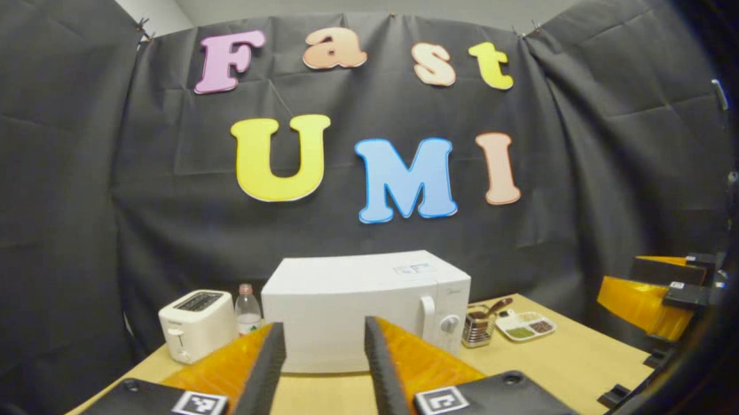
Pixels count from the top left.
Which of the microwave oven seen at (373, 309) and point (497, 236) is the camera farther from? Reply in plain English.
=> My answer is point (497, 236).
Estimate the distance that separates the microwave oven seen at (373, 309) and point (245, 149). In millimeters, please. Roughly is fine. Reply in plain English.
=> Approximately 715 millimetres.
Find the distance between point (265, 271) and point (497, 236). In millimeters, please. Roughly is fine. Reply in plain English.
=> Looks like 866 millimetres.
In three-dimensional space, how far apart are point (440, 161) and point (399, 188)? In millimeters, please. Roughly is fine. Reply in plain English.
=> They're about 202 millimetres apart.
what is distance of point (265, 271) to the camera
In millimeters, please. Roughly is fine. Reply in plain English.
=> The camera is 882 millimetres from point (265, 271).
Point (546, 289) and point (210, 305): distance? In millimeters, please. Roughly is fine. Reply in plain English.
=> Close to 1245 millimetres.
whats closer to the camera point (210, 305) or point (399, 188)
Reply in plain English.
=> It looks like point (210, 305) is nearer.
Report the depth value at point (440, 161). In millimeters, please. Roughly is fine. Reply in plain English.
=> I'd say 1028 millimetres.
